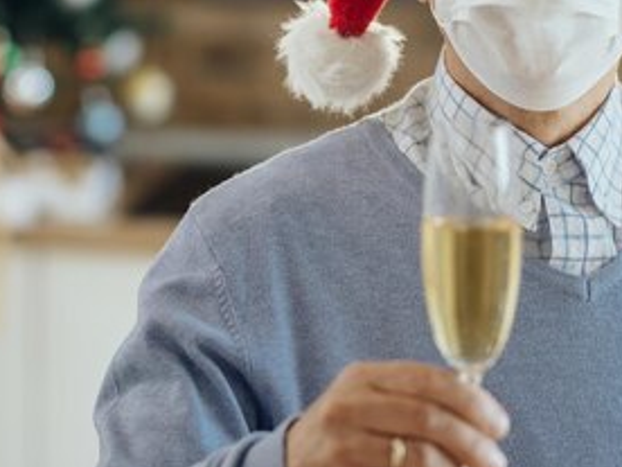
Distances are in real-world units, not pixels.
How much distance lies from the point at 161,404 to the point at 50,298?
196 centimetres

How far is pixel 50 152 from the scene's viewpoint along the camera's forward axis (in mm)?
3462

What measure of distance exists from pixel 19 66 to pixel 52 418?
590 millimetres

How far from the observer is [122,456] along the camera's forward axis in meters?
1.39

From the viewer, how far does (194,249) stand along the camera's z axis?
1.46 metres

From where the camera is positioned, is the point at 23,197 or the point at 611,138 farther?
the point at 23,197

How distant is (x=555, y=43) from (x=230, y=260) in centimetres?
27

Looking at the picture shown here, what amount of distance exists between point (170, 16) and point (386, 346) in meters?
2.53

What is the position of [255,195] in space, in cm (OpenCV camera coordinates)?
(-4, -3, 148)

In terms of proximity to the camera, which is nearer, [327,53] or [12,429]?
[327,53]

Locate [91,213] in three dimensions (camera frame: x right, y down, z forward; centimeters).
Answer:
(-36, -3, 340)

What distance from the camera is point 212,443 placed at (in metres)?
1.40

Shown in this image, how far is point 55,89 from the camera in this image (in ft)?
13.0

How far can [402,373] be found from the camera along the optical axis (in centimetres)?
116

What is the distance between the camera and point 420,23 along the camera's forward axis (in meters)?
3.88

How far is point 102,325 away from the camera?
3.32 m

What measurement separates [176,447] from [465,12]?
0.37 metres

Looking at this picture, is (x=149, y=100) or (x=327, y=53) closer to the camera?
(x=327, y=53)

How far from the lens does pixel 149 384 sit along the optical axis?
1.41 metres

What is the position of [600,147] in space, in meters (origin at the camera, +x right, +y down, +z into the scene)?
(0.21, -0.06, 1.50)

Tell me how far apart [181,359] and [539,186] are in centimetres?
28
